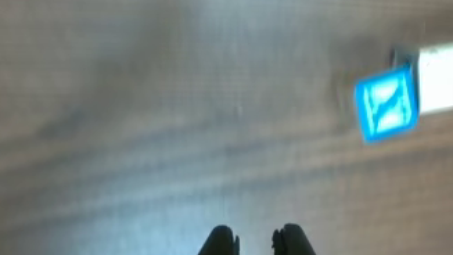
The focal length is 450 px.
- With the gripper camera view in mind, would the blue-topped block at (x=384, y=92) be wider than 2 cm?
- yep
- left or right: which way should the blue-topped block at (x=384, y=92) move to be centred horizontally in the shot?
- left
